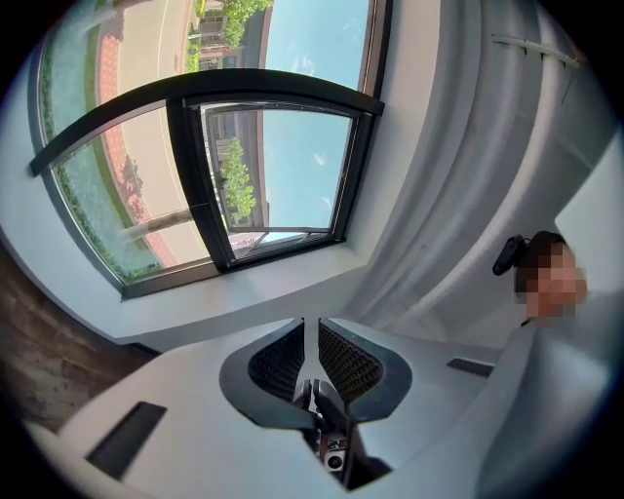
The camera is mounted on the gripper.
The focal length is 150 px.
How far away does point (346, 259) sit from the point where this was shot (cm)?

97.2

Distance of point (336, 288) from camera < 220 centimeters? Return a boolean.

true

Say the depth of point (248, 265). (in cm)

83.5

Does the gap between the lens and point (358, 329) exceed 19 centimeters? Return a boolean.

false

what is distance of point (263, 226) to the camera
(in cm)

102.4

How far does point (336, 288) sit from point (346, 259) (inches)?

9.1

